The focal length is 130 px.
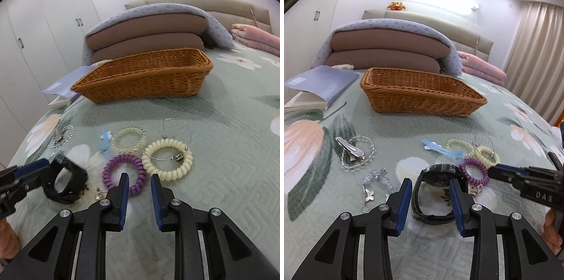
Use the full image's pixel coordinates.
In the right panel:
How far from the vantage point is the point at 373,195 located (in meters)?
0.133

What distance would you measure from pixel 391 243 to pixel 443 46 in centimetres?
79.5

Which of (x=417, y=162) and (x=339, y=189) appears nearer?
(x=339, y=189)

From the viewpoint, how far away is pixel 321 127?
191mm

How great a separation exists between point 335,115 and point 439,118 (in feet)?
0.734

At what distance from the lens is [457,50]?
1.496 meters

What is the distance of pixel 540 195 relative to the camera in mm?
86

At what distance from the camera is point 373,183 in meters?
0.144

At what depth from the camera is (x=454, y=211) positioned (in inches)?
3.09

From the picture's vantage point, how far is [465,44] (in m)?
1.465

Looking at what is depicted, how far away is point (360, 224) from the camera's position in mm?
60

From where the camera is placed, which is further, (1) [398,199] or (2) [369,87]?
(2) [369,87]

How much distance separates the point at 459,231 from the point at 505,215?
5.19 inches

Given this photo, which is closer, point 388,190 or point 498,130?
point 388,190

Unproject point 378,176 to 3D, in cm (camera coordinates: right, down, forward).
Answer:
(-5.7, 4.5, 15.3)

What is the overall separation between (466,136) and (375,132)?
0.175 meters

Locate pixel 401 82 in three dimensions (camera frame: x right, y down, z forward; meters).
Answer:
(-0.065, -0.167, 0.359)
